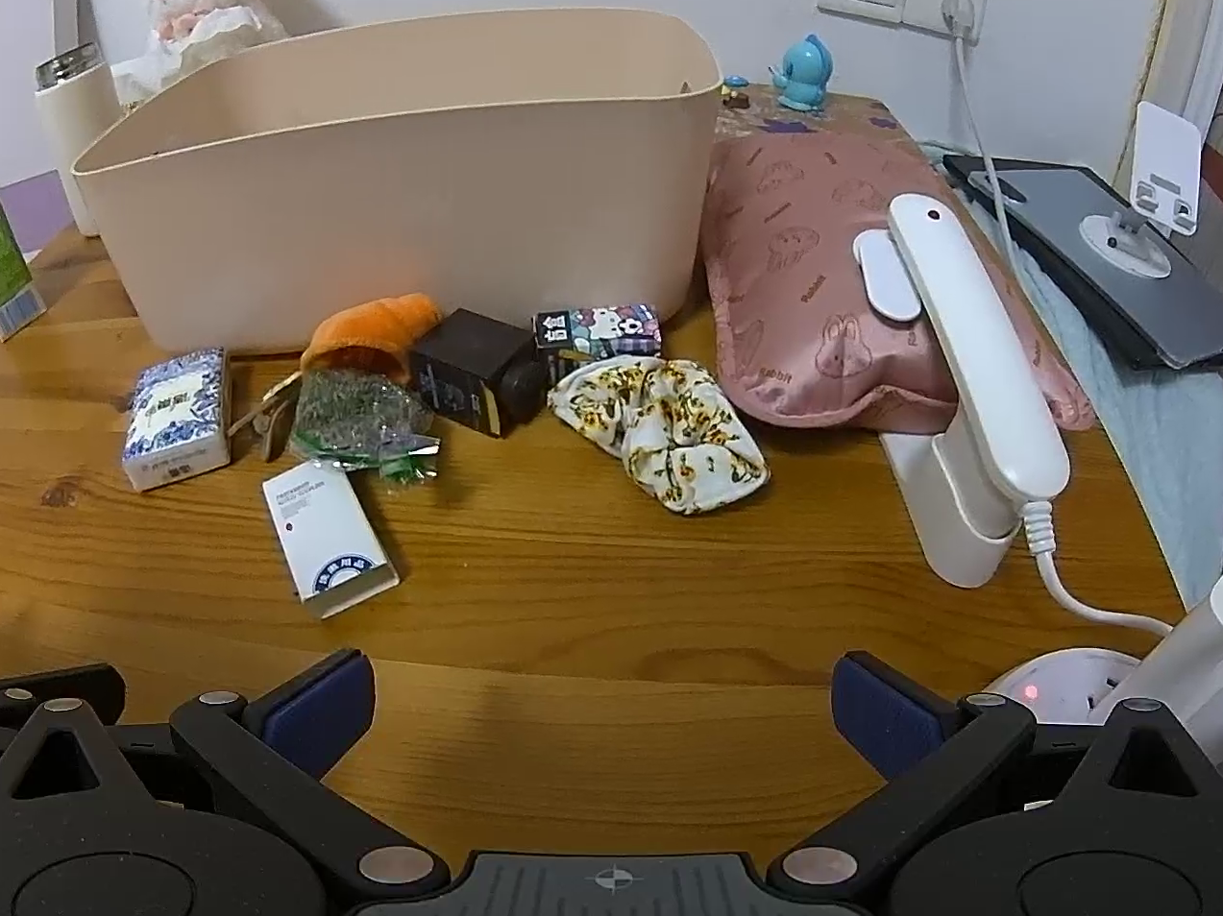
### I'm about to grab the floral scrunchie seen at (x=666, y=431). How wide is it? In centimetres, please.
around 4.9 centimetres

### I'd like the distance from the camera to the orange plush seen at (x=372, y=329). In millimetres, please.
around 263 millimetres

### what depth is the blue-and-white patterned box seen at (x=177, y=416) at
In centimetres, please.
around 26.1 centimetres

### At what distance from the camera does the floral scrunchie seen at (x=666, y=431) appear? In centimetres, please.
around 26.0 centimetres

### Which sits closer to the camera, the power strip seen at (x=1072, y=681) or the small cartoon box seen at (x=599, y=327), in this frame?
the power strip

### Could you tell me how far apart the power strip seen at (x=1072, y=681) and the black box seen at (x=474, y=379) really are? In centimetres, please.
around 23.1 centimetres

